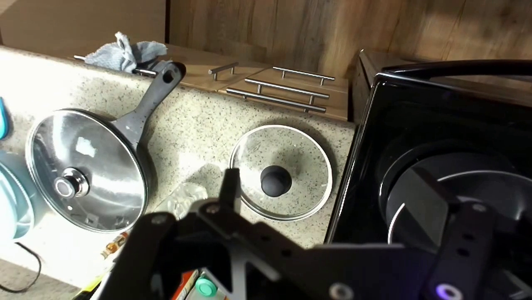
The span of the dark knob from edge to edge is 5.3 centimeters.
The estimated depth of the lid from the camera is 54.2 centimeters.
